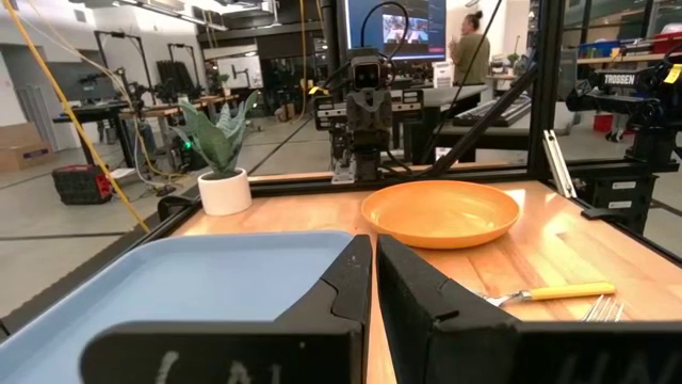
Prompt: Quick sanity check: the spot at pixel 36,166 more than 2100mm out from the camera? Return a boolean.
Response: True

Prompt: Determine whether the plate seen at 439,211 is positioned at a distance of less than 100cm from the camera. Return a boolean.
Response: True

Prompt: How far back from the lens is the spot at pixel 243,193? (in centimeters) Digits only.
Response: 70.4

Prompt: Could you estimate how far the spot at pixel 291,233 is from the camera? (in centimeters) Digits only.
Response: 53.2

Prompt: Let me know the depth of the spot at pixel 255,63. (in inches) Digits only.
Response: 215.2

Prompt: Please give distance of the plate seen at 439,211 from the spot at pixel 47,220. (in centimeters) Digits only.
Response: 401.7

